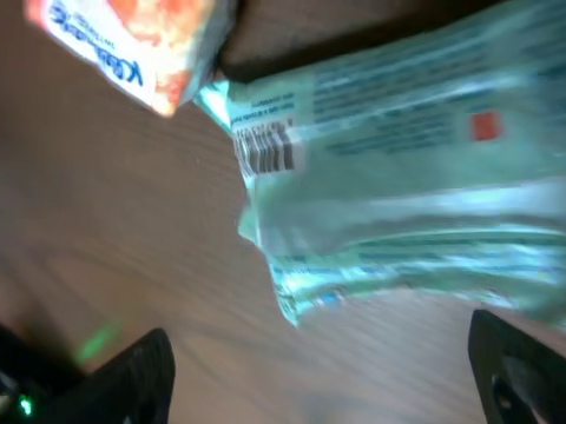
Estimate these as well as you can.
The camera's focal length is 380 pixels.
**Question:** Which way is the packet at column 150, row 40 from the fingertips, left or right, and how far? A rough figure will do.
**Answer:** It's 4 centimetres left.

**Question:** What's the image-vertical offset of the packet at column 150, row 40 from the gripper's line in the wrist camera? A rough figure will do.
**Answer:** Around 7 centimetres up, I think.

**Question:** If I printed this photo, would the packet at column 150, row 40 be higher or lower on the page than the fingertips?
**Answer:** The packet at column 150, row 40 is higher in the photo.

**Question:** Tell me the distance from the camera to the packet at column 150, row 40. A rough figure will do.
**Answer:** 9 centimetres or so.

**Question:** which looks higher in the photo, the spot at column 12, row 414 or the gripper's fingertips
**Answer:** The gripper's fingertips are higher in the photo.

